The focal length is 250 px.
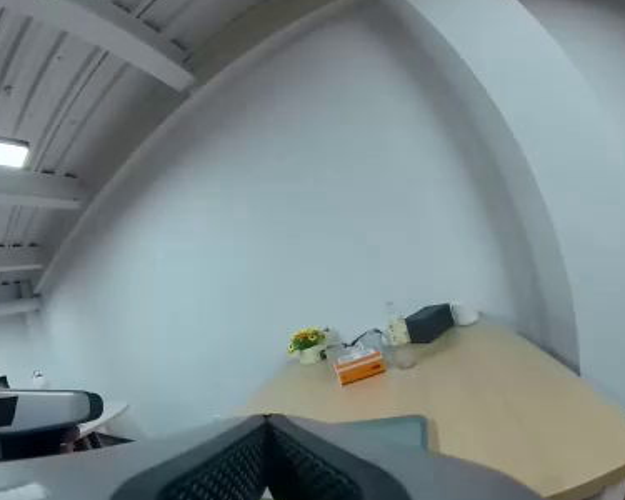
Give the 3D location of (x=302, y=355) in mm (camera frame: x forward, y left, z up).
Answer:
(1123, 39, -500)

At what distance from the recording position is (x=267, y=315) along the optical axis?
1342 mm

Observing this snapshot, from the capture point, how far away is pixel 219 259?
144.1cm

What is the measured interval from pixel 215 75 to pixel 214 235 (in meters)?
1.024

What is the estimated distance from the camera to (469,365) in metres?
0.591

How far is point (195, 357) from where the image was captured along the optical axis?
148.4 cm

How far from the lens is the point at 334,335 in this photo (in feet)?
4.055

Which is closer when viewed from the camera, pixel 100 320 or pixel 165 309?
pixel 165 309

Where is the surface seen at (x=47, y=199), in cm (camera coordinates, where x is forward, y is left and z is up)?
(140.6, 211.1, 52.8)

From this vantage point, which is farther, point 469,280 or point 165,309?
point 165,309

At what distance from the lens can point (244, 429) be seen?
83 millimetres

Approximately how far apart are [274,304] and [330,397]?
2.375 feet

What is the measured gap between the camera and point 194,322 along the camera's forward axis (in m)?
1.491

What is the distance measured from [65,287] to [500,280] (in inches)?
151.35

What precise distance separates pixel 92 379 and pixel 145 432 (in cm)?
100.0

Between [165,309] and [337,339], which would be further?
[165,309]

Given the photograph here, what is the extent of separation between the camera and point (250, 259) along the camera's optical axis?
4.538 feet
